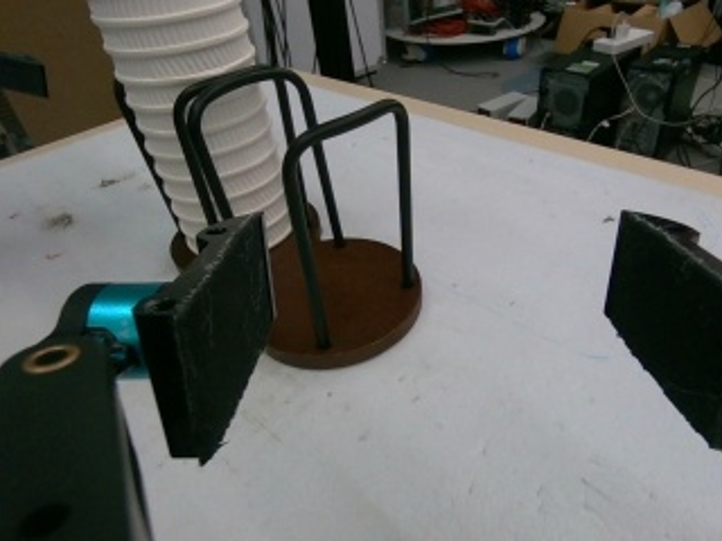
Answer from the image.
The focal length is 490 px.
distance camera the cups near column 240, row 147
(Unit: inches) around 11.6 inches
Pixel column 689, row 111 from the cups near column 240, row 147, distance in inches? around 73.0 inches
How far is pixel column 305, row 436 from where the picture was taken in inches? around 9.3 inches
